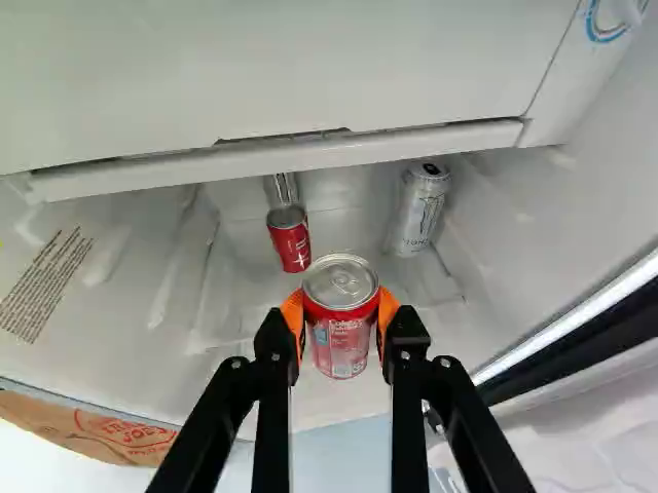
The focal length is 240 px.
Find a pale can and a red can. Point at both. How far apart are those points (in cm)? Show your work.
Pale can: at (419, 210), depth: about 33.4 cm
Red can: at (340, 327), depth: about 17.3 cm
Offset across the image: about 15.8 cm
Depth offset = 33.4 - 17.3 = 16.1 cm
Distance = sqrt(offset across the image^2 + depth offset^2) = sqrt(15.8^2 + 16.1^2) = 22.6 cm
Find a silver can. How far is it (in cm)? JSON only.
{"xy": [281, 188], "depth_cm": 37.9}
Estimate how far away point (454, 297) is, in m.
0.37
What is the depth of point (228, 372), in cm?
11.6
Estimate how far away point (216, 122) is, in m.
0.13
